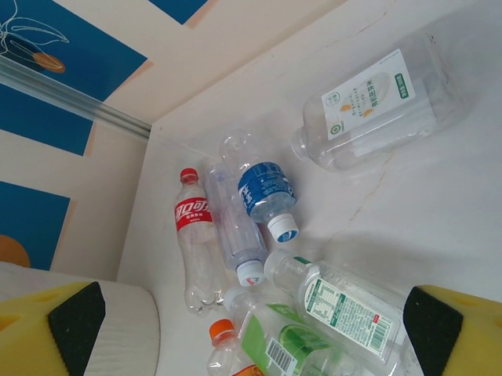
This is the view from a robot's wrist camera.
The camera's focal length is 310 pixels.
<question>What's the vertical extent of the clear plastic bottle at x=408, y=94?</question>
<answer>52 mm</answer>
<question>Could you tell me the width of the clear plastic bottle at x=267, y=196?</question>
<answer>56 mm</answer>
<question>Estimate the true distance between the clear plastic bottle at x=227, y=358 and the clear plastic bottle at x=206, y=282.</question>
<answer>101 mm</answer>
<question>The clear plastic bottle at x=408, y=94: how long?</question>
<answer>160 mm</answer>
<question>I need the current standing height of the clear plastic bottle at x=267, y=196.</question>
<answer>63 mm</answer>
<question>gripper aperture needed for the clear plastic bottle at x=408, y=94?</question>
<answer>87 mm</answer>
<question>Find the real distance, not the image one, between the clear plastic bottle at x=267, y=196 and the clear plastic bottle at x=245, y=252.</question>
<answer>75 mm</answer>
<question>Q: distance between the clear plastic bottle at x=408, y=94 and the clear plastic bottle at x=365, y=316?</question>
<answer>185 mm</answer>
